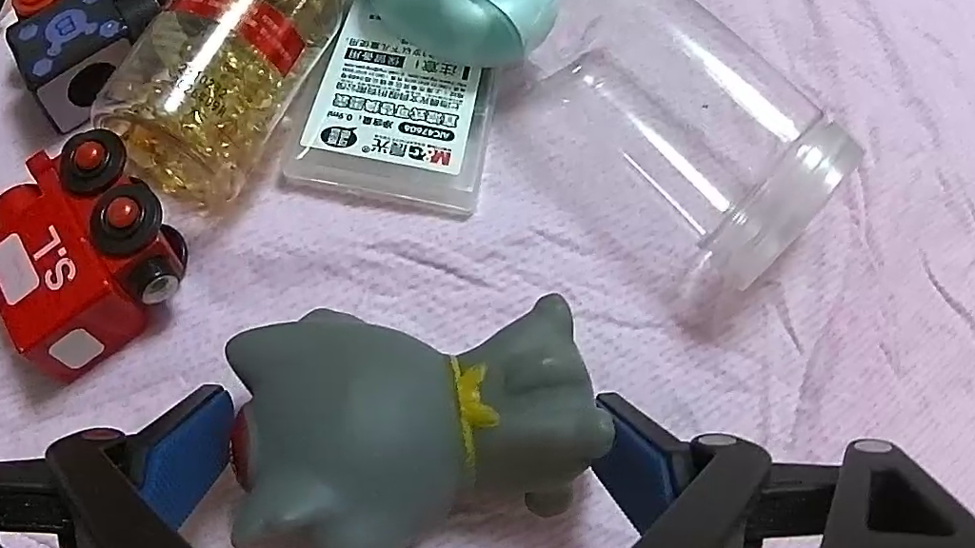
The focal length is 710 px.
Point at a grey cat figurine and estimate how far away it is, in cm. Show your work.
Location: (407, 432)
Edge pixels: (244, 448), (612, 423)
Span in the image = sqrt((612 - 244)^2 + (448 - 423)^2) = 369 px
Actual span ≈ 6.2 cm
Depth = focal length * actual span / span in the image = 710 * 6.2 / 369 = 11.9 cm
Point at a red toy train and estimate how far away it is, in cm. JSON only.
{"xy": [75, 260], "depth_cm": 15.3}
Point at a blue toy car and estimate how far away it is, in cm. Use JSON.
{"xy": [75, 32], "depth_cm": 18.6}
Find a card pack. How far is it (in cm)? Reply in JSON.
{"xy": [389, 127], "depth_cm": 19.3}
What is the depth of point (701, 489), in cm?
8.0
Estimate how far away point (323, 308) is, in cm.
17.8
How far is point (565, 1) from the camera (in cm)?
23.1
